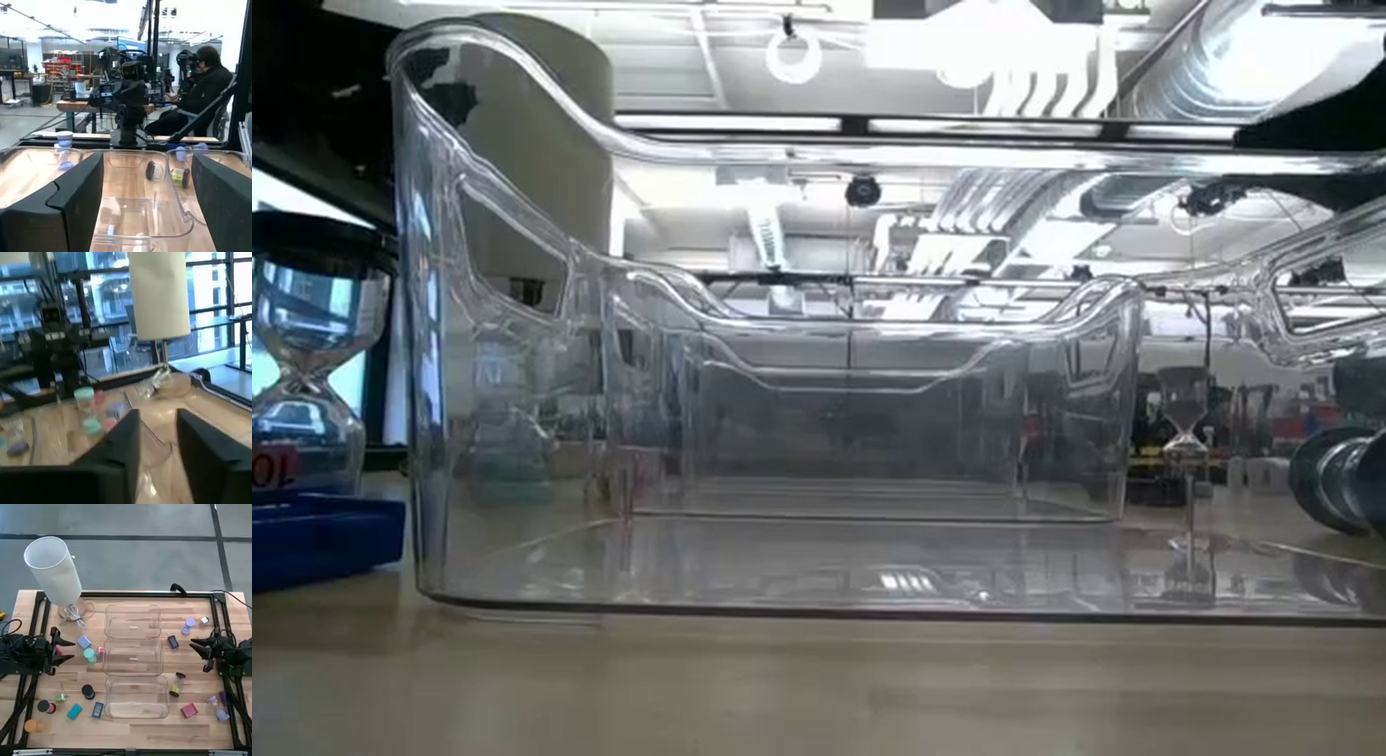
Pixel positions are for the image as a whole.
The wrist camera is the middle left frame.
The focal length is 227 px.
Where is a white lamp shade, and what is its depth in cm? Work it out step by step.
Location: (158, 294)
Edge pixels: (133, 296), (187, 293)
Span in the image = √((187 - 133)² + (296 - 293)²) = 54 px
Real span ≈ 14.5 cm
Depth = focal length × real span / span in the image = 227 × 14.5 / 54 = 61.0 cm
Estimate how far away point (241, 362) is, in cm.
361.9
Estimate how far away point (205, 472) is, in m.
0.071
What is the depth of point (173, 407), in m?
0.600
